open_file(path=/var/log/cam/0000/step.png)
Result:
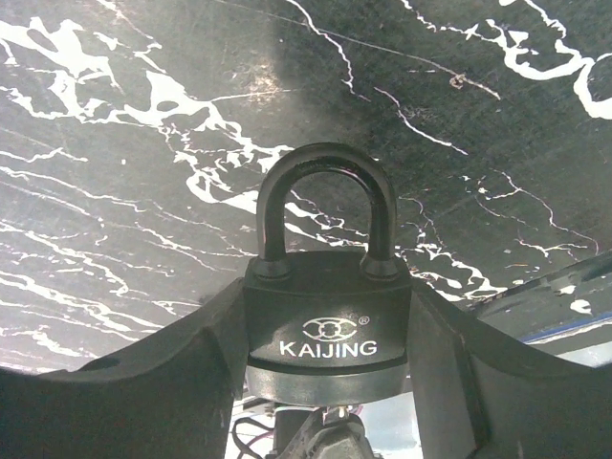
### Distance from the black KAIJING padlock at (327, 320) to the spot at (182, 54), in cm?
10.3 cm

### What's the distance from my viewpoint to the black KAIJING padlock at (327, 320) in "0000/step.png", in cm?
12.8 cm

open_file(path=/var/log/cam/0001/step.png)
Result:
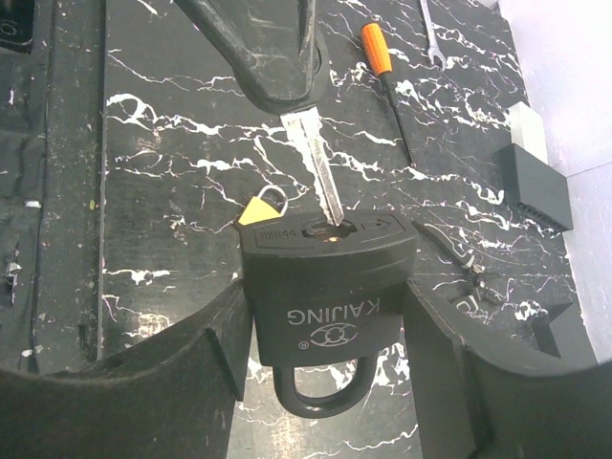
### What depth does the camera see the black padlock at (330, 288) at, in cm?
12.5 cm

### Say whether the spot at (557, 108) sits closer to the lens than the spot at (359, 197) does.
no

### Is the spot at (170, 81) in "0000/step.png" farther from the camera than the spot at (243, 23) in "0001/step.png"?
yes

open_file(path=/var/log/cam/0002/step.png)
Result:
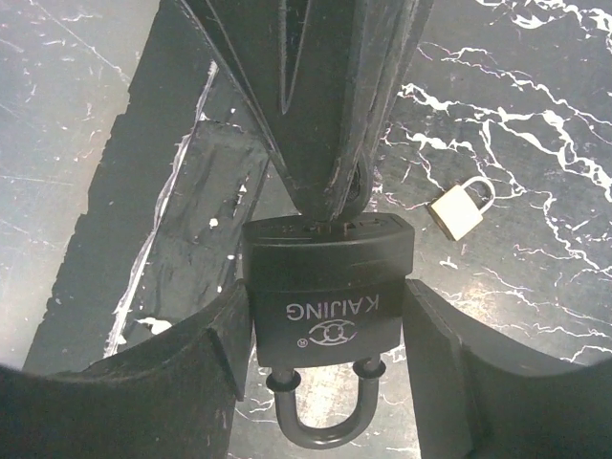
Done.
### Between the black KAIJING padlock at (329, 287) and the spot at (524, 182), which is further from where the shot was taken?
the spot at (524, 182)

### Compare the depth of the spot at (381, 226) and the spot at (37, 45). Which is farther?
the spot at (37, 45)

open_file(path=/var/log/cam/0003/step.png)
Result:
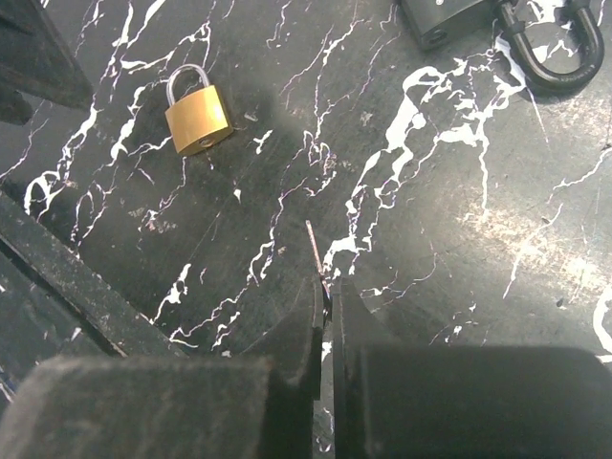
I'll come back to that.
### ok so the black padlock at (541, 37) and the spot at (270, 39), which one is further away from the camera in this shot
the spot at (270, 39)

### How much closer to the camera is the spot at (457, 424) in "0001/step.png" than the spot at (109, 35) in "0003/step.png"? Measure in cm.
22.3 cm

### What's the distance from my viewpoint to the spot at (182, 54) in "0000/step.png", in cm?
14.7 cm

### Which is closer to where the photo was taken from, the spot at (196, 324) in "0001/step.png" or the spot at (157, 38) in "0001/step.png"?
the spot at (196, 324) in "0001/step.png"

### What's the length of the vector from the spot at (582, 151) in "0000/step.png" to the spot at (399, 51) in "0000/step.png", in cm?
9.7 cm

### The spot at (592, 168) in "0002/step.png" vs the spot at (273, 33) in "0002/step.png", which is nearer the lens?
the spot at (273, 33) in "0002/step.png"

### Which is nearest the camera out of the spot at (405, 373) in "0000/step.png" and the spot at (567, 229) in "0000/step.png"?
the spot at (405, 373) in "0000/step.png"

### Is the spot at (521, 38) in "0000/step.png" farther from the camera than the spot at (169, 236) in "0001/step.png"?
no

